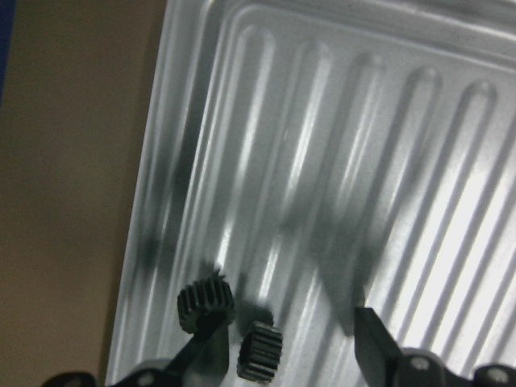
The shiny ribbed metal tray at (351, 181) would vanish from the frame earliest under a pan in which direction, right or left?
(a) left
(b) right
a
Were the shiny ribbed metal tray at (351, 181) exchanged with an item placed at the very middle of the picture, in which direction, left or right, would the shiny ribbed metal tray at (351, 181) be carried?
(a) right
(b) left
b
